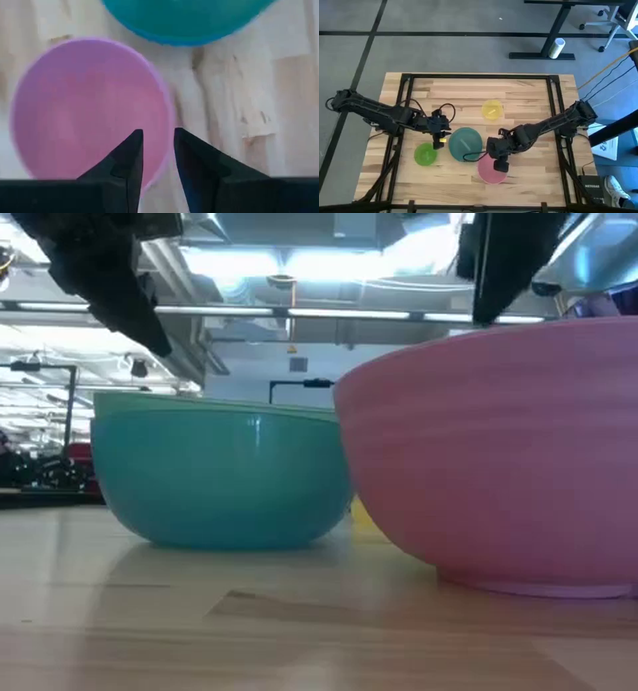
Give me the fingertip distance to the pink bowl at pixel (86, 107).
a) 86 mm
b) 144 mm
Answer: b
